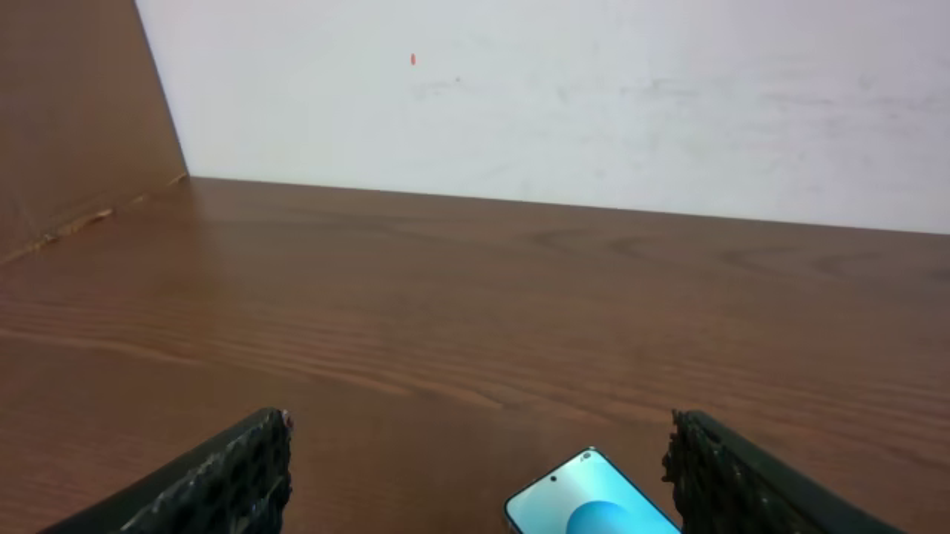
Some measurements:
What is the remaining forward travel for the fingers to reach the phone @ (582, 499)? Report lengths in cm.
~10.4 cm
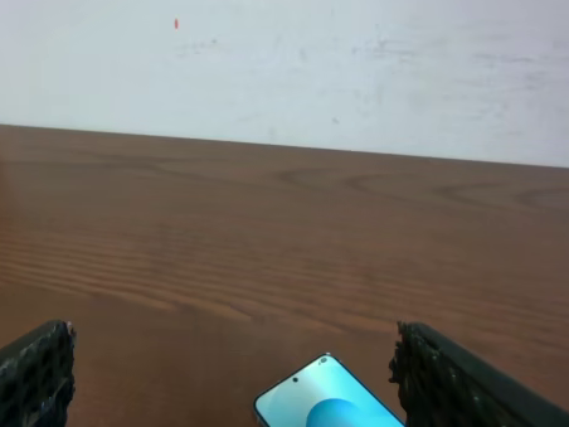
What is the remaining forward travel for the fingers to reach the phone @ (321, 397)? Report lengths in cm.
~10.4 cm
